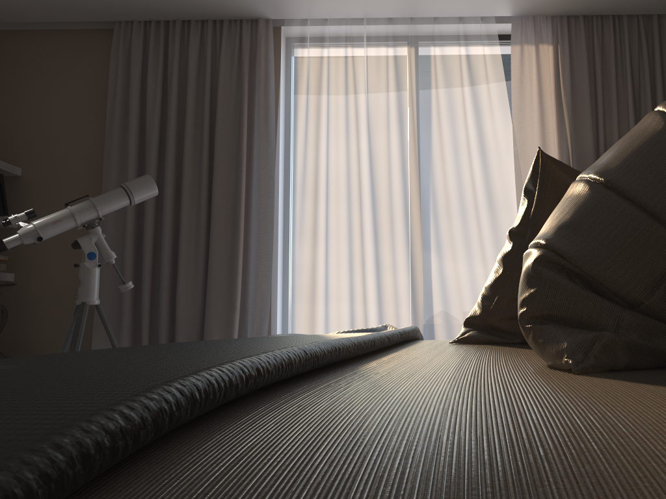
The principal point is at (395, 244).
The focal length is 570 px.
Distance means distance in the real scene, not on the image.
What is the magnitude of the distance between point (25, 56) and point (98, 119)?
649mm

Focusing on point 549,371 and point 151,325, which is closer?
point 549,371

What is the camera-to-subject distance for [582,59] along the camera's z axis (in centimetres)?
349

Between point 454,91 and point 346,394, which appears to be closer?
point 346,394

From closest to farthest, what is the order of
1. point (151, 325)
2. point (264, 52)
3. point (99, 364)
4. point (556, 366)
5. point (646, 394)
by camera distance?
point (646, 394) → point (99, 364) → point (556, 366) → point (151, 325) → point (264, 52)

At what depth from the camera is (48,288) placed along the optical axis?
3462mm

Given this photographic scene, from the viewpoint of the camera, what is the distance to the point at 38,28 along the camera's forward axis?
366cm

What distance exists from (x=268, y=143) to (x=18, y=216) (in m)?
1.35

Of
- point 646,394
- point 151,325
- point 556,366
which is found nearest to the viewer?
point 646,394

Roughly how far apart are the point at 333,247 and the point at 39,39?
2.33 metres

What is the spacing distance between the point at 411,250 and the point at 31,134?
8.15 ft

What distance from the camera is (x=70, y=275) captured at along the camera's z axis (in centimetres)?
347

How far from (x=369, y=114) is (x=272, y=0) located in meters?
0.86

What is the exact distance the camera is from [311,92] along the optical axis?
11.4ft

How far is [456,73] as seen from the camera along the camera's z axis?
11.5 feet

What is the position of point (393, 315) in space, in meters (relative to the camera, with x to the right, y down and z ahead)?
(-0.01, 0.42, 3.33)

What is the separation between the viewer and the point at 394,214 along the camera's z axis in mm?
3474

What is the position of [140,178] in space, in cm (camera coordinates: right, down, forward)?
(-130, -33, 292)

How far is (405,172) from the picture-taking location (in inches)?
136

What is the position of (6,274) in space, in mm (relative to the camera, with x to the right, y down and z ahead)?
(-2316, 183, 3399)

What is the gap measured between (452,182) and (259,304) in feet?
4.45

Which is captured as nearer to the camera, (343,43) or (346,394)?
(346,394)

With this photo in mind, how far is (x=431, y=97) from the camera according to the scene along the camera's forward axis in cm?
350
